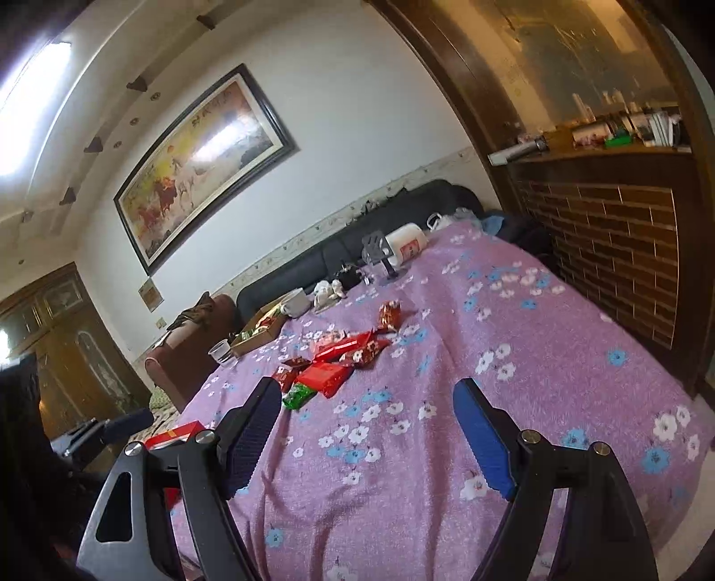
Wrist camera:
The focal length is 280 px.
Operator: Is the spot at pixel x=271, y=94 more than 86cm from where the picture was taken?
Robot: yes
Operator: Compared to the spot at pixel x=509, y=339, how much farther from the lens is the spot at pixel x=392, y=151? Reply in plain English.
Robot: The spot at pixel x=392, y=151 is 143cm farther back.
Operator: When you look at this picture and think about how far things are from the camera, which would you say is nearer, the spot at pixel x=137, y=287 or the spot at pixel x=347, y=495? Reply in plain English.
Robot: The spot at pixel x=347, y=495, by the look of it.
Operator: please estimate depth for the spot at pixel x=559, y=273
Reply in plain English.
Robot: Around 110cm.
Operator: What distance separates the spot at pixel x=168, y=154 from the camera? Reply in plain English.
Robot: I'd say 166cm.
Operator: What is the direct line distance between the spot at pixel x=347, y=495 and the spot at pixel x=509, y=339? Reply in plain English.
Robot: Somewhere around 22cm.
